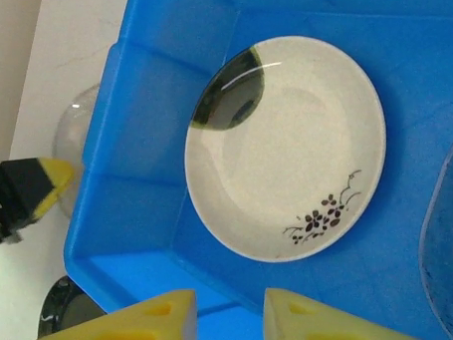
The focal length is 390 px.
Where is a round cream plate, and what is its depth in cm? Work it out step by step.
Location: (285, 148)
Edges: (243, 255), (327, 44)
Apparent size = √((327 - 243)² + (255 - 44)²) = 227 px
Physical size ≈ 14.8 cm
Distance = focal length × physical size / apparent size = 390 × 14.8 / 227 = 25.4 cm
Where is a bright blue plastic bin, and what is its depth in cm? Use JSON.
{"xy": [438, 11], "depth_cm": 21.2}
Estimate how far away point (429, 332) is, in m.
0.210
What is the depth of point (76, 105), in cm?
48.4
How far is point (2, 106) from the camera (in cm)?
60.9
